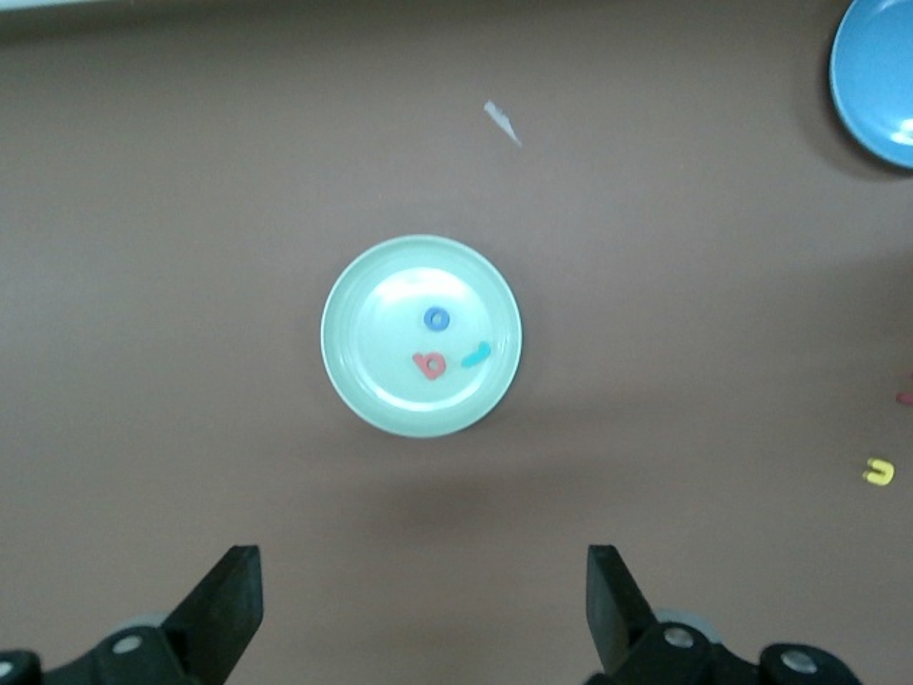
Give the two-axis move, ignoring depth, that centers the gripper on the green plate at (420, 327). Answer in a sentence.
Adjust 32 millimetres to the left and 49 millimetres up.
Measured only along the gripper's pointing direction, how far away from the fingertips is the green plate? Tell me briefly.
401 millimetres or so.
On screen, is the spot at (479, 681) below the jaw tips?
Yes.
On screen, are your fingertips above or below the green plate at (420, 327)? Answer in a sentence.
In the picture, the fingertips are below the green plate at (420, 327).
